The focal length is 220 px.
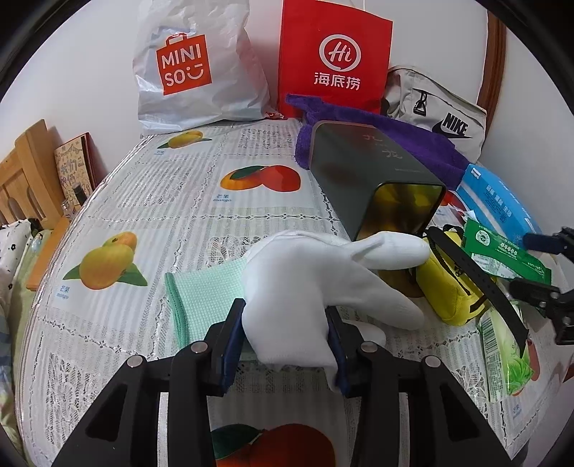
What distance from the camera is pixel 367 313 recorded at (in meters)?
0.114

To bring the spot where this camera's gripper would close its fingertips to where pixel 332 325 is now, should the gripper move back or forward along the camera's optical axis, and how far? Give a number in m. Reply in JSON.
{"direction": "back", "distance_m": 0.044}

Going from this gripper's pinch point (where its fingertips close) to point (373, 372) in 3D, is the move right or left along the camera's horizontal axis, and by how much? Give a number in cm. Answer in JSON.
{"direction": "right", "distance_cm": 2.9}

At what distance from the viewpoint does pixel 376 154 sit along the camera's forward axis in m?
0.148

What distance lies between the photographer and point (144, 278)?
13.6cm

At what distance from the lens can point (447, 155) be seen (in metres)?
0.338

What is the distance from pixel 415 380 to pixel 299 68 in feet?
1.546

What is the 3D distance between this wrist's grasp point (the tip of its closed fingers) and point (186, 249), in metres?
0.085

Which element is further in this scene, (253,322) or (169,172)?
(169,172)

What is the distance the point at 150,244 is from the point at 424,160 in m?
0.328

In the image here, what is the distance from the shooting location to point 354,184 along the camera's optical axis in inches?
5.84

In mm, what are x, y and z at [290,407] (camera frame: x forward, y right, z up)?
(92, 4, -81)

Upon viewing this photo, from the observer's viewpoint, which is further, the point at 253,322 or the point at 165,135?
the point at 165,135

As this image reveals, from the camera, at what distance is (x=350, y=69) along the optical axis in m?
0.315

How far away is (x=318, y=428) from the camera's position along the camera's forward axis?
8.4 cm

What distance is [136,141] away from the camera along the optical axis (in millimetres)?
455

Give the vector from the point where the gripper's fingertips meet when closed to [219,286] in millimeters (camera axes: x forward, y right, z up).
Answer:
(5, -40, 11)

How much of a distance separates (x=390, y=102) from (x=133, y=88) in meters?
0.630

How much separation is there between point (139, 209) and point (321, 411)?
227mm

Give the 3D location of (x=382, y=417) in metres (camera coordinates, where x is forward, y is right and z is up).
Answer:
(0.041, 0.026, -0.044)

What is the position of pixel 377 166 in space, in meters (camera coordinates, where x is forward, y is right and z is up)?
(0.136, 0.066, 0.058)

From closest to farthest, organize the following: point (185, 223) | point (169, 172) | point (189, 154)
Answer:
point (185, 223)
point (169, 172)
point (189, 154)

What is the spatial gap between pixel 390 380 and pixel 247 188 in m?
0.199

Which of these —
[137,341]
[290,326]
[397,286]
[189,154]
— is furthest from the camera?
[189,154]

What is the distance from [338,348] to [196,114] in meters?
0.391

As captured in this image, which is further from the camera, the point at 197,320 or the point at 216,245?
the point at 216,245

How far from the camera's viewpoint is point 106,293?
4.80 inches
